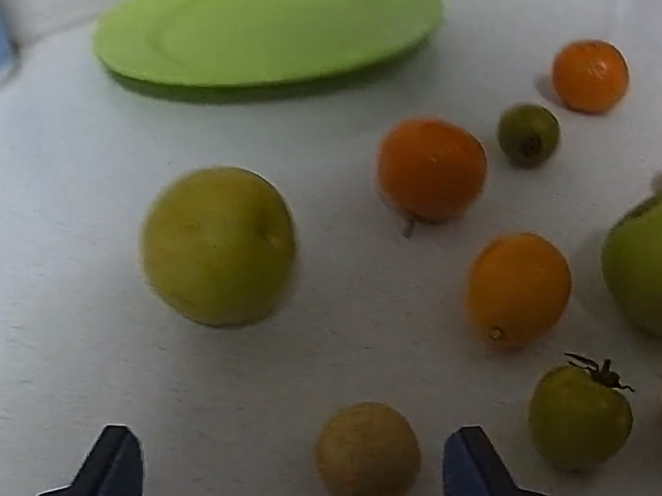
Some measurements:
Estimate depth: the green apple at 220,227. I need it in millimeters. 166mm.
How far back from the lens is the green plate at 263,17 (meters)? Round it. 0.36m.
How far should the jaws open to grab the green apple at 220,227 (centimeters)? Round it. 5cm.
